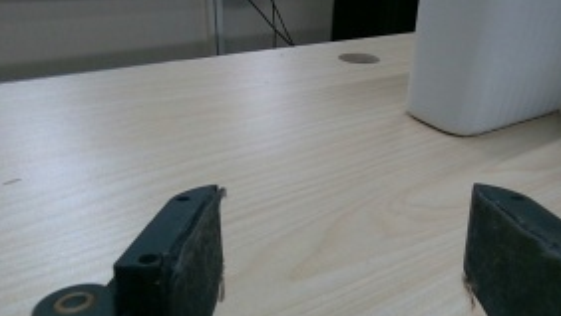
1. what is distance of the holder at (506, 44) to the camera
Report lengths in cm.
About 28.0 centimeters.
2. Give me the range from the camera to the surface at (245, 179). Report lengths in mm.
I'd say 257 millimeters.
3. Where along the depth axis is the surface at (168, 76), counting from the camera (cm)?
42.6 centimeters or so.
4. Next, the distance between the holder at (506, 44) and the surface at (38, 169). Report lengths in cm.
Roughly 30.3 centimeters.
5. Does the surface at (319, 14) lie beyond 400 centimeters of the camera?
No.
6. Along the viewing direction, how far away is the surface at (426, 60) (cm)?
The camera is 31.2 centimeters from the surface at (426, 60).
